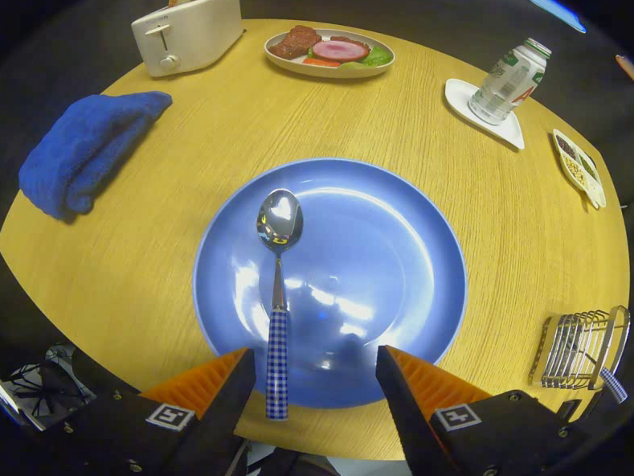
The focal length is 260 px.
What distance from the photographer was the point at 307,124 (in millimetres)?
256

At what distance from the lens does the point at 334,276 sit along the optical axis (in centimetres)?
19.1

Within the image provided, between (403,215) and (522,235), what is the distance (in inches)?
6.22

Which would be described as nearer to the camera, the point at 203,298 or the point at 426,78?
the point at 203,298

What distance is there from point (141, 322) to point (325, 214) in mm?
185

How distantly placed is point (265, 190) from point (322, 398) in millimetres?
175

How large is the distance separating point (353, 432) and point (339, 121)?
33.7 centimetres

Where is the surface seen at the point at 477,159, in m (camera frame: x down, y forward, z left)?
(-0.111, 0.261, -0.191)

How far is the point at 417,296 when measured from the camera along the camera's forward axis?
18.8 cm

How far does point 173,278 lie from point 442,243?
21.8 centimetres

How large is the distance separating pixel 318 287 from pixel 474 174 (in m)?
0.225

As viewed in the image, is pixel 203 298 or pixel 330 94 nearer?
pixel 203 298

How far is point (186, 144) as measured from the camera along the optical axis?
0.239 meters

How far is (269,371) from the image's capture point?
0.136m

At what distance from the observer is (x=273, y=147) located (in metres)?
0.240

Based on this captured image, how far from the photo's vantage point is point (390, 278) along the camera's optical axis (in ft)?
0.636

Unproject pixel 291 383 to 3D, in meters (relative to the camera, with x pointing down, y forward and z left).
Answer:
(0.112, 0.152, 0.018)

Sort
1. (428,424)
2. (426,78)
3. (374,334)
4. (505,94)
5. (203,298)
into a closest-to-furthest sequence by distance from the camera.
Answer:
(428,424) < (203,298) < (374,334) < (505,94) < (426,78)

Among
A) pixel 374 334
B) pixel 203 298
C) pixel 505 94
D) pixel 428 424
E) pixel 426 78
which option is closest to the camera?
pixel 428 424

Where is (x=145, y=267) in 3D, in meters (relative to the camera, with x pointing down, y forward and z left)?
(0.027, 0.189, 0.147)

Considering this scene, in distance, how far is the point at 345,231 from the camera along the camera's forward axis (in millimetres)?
203

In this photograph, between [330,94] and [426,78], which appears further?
[426,78]

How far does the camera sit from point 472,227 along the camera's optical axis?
225 mm
